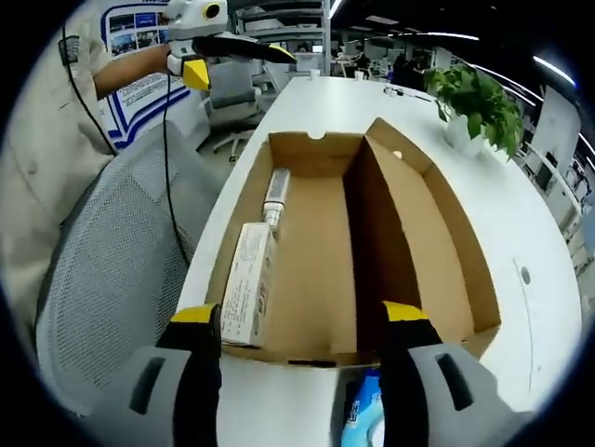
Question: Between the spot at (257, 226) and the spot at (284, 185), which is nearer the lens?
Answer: That's the spot at (257, 226).

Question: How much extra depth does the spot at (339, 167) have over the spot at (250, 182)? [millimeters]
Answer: About 101 mm further away.

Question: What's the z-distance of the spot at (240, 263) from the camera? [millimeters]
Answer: Approximately 167 mm.

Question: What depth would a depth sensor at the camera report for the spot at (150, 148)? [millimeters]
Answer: Looks like 224 mm.

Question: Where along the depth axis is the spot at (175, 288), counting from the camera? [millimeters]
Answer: Estimated at 250 mm.

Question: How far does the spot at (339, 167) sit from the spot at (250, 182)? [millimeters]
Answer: It comes to 168 mm.

